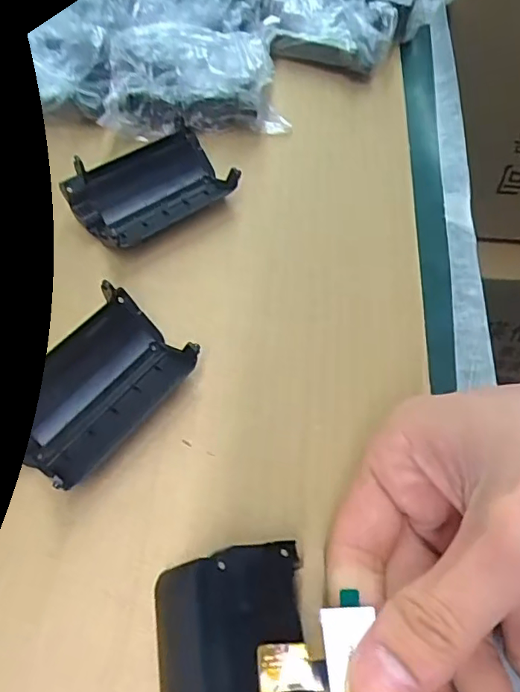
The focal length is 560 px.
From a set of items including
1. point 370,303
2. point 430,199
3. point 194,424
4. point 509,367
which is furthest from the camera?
point 509,367

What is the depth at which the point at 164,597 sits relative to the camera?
0.576ft

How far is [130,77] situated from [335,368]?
18.6cm

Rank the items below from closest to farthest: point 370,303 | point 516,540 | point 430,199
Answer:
point 516,540 → point 370,303 → point 430,199

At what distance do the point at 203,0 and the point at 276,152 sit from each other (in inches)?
3.99

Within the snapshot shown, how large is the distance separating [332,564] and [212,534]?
0.046 m

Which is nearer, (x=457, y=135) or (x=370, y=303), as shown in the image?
(x=370, y=303)

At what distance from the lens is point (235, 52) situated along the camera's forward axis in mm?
292

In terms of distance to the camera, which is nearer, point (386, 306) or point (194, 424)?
point (194, 424)

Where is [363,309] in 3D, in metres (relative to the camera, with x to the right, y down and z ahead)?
(0.048, -0.017, 0.255)

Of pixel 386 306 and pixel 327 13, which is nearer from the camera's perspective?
pixel 386 306

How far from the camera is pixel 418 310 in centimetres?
25.4

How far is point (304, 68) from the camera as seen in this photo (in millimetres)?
339

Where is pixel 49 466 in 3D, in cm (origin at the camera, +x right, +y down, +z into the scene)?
(-7.6, 4.4, 20.2)

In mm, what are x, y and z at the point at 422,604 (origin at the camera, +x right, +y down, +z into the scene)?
(42, 67, 144)

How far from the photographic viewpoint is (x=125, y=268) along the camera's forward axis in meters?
0.251

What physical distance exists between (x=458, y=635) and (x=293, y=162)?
23.5cm

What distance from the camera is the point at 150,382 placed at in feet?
0.726

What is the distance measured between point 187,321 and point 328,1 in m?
0.228

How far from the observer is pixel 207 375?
0.748 feet

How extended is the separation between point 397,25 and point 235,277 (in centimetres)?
20.8

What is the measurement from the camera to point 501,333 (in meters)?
0.580

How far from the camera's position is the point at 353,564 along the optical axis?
0.555 feet
